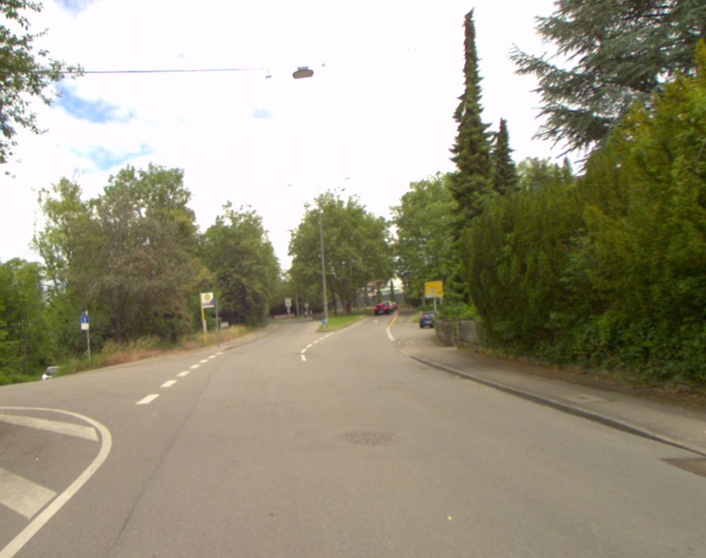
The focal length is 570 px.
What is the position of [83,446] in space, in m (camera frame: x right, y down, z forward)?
(-3.84, 2.37, 7.37)

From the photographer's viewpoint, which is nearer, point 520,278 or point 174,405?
point 174,405

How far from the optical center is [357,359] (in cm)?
2778

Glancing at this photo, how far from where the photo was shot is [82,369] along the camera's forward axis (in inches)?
1086

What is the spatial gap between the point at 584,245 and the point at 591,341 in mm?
1952

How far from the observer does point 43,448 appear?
7.18 m

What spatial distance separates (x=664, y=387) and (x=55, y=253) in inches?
1409

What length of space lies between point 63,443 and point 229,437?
2.72 metres

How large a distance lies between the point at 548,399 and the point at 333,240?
6540 cm

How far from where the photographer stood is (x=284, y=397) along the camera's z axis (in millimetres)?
14131

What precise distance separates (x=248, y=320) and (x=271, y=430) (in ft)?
157

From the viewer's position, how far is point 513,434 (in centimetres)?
1003

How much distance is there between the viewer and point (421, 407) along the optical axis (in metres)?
12.8

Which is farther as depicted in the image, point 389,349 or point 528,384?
point 389,349

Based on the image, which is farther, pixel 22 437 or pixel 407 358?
pixel 407 358

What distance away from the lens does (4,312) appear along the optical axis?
188 ft

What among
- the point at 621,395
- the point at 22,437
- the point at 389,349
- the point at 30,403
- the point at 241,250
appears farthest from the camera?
the point at 241,250

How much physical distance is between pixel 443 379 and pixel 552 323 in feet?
15.4

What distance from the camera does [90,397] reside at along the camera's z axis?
13160 millimetres

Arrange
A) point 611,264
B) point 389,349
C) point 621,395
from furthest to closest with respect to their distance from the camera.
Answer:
point 389,349 > point 621,395 > point 611,264

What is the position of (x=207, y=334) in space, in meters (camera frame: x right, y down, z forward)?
(-9.56, 3.53, 35.59)

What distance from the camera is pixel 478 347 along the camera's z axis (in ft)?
68.5

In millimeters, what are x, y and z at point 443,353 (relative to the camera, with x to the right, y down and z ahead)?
(3945, 3632, 28875)
